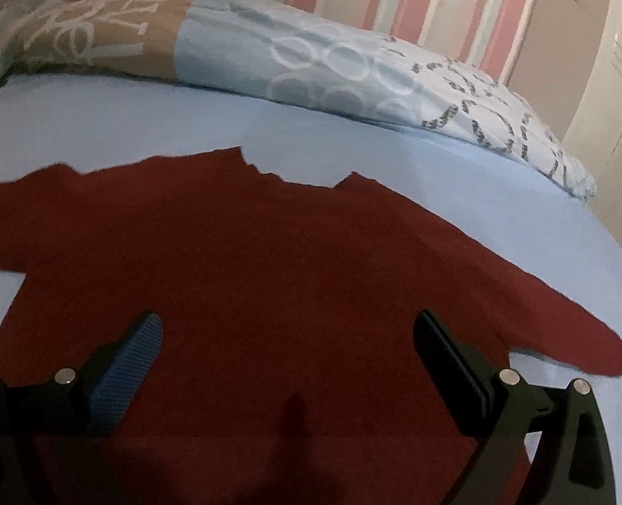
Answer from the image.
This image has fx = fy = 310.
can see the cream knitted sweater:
False
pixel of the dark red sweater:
(265,267)
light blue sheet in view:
True
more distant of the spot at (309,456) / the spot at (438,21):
spot at (438,21)
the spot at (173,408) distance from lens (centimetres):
14
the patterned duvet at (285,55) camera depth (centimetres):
47
